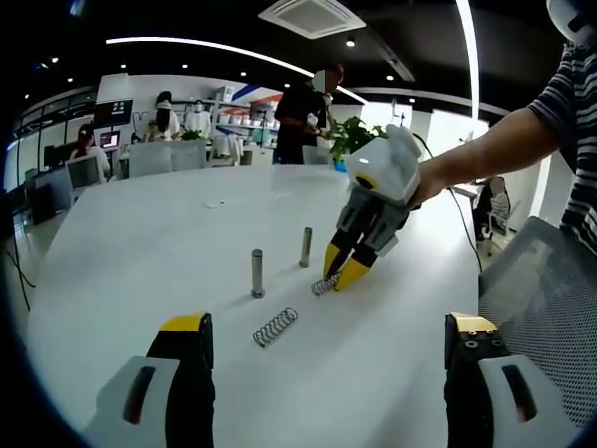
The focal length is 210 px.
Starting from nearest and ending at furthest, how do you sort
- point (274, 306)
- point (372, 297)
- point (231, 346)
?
point (231, 346) < point (274, 306) < point (372, 297)

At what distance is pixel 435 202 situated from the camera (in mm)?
918

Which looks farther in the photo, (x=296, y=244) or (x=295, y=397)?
(x=296, y=244)

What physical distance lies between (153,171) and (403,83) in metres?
5.008

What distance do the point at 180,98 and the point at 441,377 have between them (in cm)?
521.7

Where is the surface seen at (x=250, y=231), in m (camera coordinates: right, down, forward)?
(-0.090, 0.014, 0.391)

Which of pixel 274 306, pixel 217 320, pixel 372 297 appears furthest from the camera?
pixel 372 297

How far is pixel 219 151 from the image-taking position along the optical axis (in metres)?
2.590

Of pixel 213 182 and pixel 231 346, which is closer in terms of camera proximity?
pixel 231 346

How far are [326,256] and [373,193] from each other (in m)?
0.099

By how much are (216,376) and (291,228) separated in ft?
1.058

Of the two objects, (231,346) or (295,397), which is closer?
(295,397)

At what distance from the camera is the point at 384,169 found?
185 mm

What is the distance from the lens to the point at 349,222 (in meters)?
0.262

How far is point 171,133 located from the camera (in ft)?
5.878

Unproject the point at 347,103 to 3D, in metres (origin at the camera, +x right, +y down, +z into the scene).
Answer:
(1.305, -3.386, 5.122)

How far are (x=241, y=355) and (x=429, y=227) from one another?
1.915ft

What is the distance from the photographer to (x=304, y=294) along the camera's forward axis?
0.247 metres

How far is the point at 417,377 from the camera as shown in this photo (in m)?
0.134

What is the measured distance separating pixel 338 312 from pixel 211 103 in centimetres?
498.8

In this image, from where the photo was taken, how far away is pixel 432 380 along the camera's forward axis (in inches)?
4.98

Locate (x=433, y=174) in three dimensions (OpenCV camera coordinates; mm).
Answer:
(170, -63, 223)

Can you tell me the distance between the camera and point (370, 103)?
4783 mm
